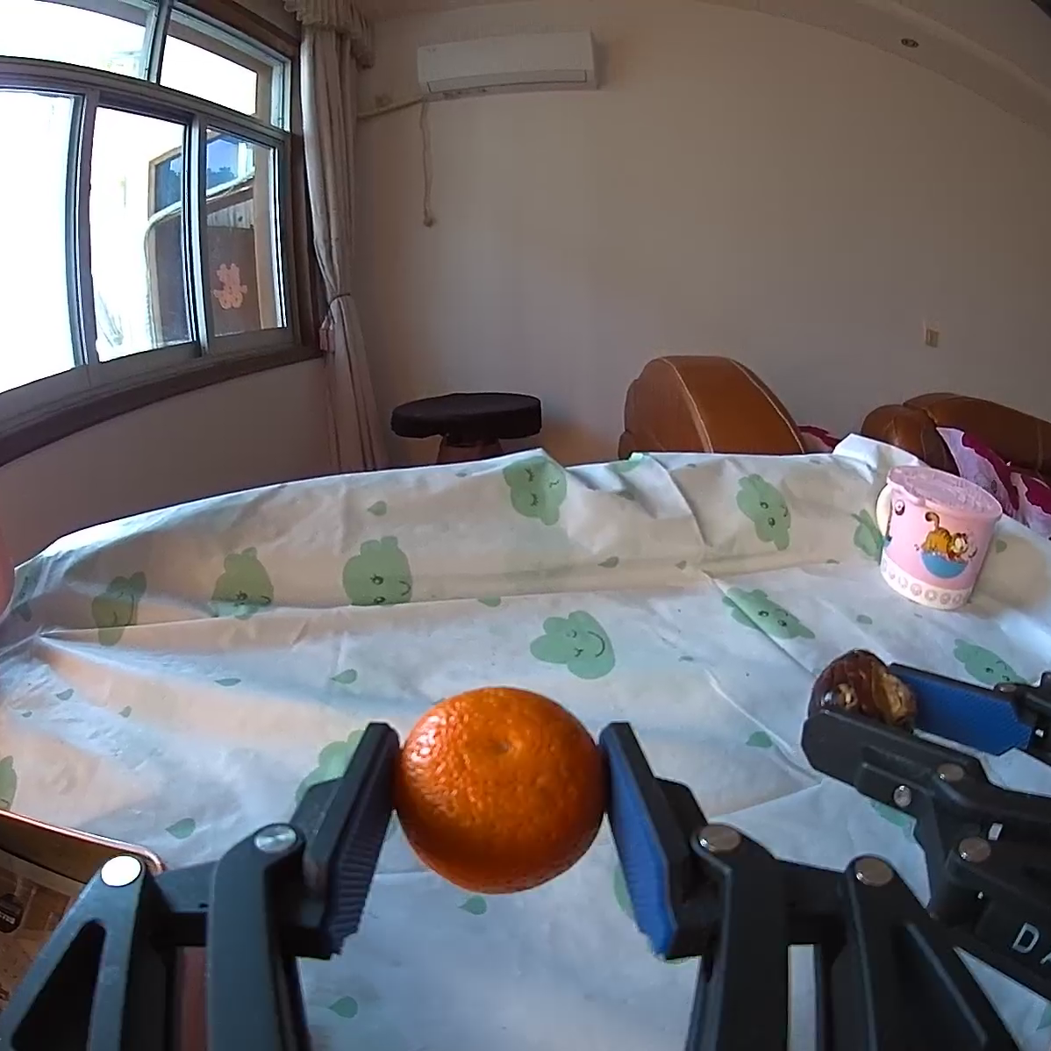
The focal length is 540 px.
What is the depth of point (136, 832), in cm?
17.3
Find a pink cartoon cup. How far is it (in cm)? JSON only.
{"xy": [939, 520], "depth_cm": 27.5}
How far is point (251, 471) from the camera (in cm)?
169.2
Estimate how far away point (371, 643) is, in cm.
29.3
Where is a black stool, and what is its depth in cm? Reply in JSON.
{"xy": [470, 425], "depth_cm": 191.7}
